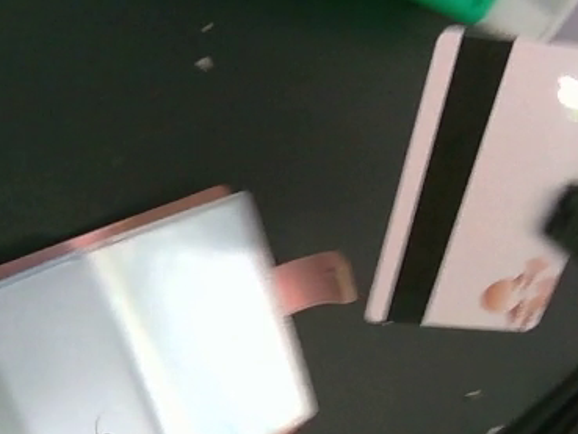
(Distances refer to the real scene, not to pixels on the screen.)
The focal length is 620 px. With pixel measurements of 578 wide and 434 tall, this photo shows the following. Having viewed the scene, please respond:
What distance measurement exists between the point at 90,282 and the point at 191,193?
0.208 ft

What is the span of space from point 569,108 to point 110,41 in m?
0.159

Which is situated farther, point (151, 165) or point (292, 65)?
point (292, 65)

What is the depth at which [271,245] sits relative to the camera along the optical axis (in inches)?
10.64

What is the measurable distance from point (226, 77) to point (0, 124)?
0.105 meters

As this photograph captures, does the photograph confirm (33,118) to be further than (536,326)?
No

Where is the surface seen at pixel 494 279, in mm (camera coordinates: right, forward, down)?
(58, 174, 18)

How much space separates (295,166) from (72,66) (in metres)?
0.113

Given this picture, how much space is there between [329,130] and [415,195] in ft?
0.536

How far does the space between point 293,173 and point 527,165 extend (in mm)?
145

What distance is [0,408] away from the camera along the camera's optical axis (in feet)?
0.535

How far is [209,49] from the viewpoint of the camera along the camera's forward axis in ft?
0.875

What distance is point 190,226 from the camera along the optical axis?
22.5 centimetres

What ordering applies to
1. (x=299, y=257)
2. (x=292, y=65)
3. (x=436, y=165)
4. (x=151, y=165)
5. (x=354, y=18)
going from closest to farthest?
(x=436, y=165), (x=151, y=165), (x=299, y=257), (x=292, y=65), (x=354, y=18)

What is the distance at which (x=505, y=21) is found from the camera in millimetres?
445

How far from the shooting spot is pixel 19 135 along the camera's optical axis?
196 millimetres

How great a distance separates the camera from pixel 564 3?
0.491 m

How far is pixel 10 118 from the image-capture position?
0.195 m

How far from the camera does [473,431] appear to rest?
36.7 cm

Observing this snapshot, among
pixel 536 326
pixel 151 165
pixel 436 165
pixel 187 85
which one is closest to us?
pixel 436 165

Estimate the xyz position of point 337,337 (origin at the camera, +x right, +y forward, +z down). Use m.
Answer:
(0.023, 0.290, 0.057)

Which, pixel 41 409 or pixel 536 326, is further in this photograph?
pixel 536 326

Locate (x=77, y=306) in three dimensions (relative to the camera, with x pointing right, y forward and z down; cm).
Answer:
(-6.5, 18.8, 2.8)
